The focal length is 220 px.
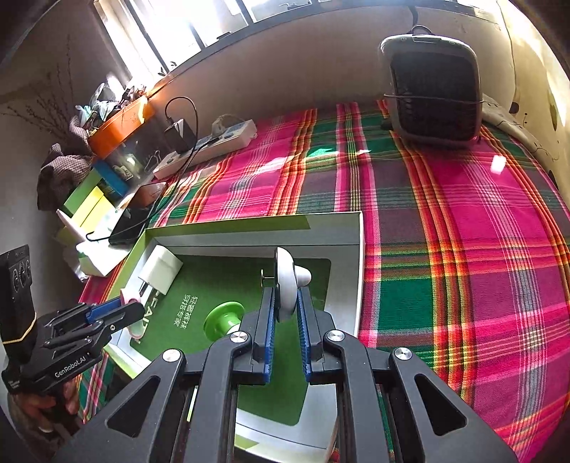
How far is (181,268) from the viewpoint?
0.21 meters

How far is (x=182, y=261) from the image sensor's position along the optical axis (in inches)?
8.53

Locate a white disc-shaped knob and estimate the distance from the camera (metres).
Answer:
(285, 281), 0.107 metres

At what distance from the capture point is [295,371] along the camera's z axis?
11.7 centimetres

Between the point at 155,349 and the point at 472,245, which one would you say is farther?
the point at 155,349

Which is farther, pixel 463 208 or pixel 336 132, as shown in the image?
pixel 336 132

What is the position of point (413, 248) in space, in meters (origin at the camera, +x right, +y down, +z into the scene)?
(0.095, 0.006, 0.140)

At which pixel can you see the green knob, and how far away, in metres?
[223,317], 0.130 metres

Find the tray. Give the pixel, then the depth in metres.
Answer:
[249,223], 0.167 metres

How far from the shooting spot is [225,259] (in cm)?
19.7

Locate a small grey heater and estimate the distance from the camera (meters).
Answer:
(433, 93), 0.146 meters

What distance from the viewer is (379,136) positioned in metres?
0.24

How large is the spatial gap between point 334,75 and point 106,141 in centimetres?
57.2

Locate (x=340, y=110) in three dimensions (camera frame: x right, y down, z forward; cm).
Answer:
(9.9, -22.6, 32.9)

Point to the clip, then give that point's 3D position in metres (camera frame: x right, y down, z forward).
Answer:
(128,296), at (-0.151, 0.056, 0.170)

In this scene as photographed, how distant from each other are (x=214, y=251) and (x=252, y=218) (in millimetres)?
68

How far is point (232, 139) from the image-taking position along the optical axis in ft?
1.12

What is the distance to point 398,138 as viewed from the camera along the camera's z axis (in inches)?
8.93

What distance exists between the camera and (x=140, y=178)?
51.6 cm

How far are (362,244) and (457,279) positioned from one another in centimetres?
7.8

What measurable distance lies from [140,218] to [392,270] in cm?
36.6

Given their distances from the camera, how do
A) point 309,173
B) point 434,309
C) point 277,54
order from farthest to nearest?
point 277,54 → point 309,173 → point 434,309
